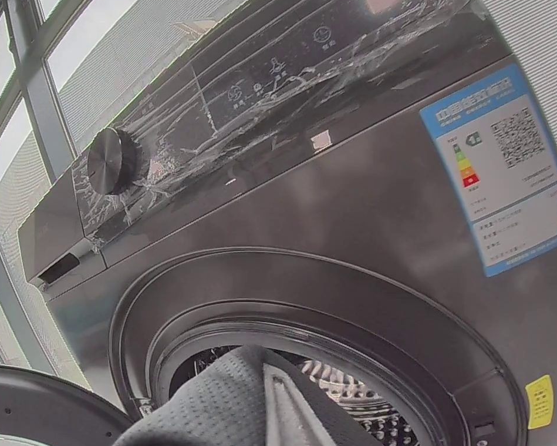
<question>The spot at pixel (29, 0) or the spot at pixel (16, 382), which one's closer?</question>
<answer>the spot at pixel (16, 382)</answer>
<question>depth of the spot at pixel (507, 100)
(in centimeters) Round it. Spell it out.</question>
<answer>fourteen centimetres</answer>
<question>distance from camera to the spot at pixel (74, 139)? (in centimeters) Round it. Spell it out.</question>
<answer>one hundred thirty-one centimetres</answer>
